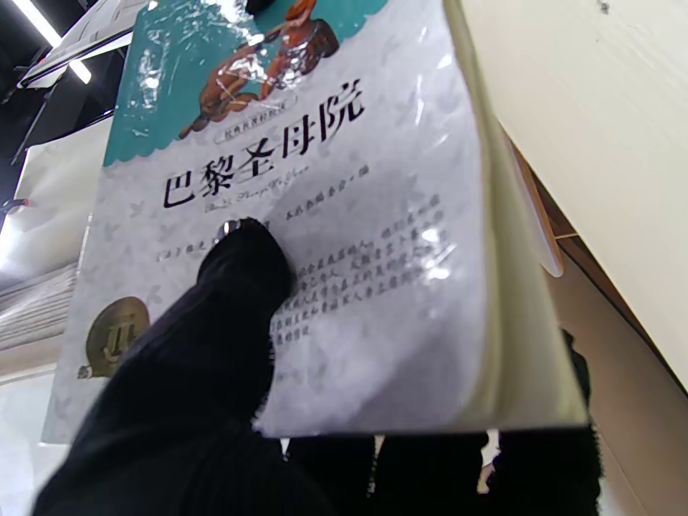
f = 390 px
Compute the norm of the vector from the point at (636, 312) to the point at (663, 313). Answer in centimetres. Digits only.
Answer:
4.5
What is the depth separation between the point at (671, 84) and the point at (631, 117), the farther of the two? Answer in centimetres. Digits only.
Answer:
5.2
Depth reading at the point at (636, 312)? Answer in centimetres. Digits only.
Answer:
44.2
If I'm looking through this camera, how far away is the point at (663, 313)? Answer in centimetres. Digits only.
Answer:
39.8
I need to know: is the point at (570, 71) over 90 centimetres from the camera?
Answer:
no
